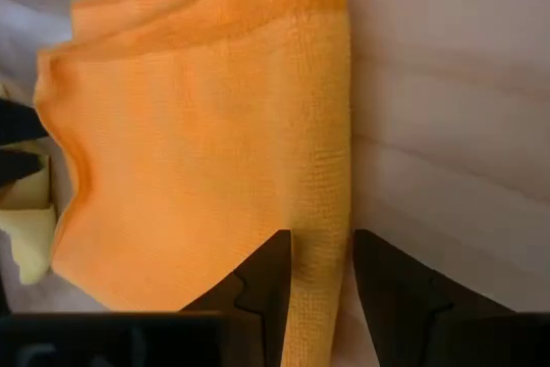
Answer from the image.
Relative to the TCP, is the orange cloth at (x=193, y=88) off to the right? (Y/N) N
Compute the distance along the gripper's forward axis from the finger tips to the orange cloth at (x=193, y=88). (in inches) Still 1.8 inches.
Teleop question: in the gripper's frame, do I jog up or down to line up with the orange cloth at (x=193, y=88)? Move up.
